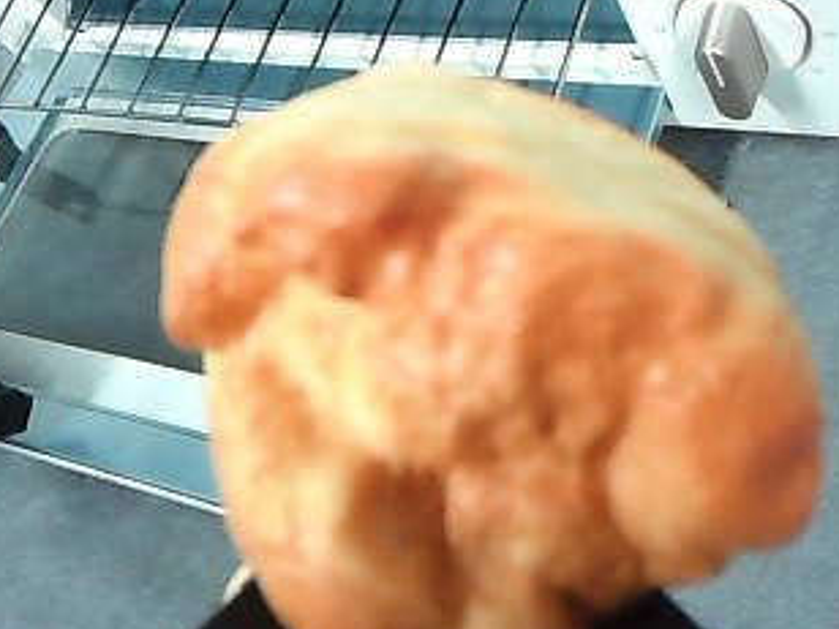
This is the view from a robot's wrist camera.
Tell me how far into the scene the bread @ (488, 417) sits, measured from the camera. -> 7.8 centimeters.
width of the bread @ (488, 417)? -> 4.5 centimeters.
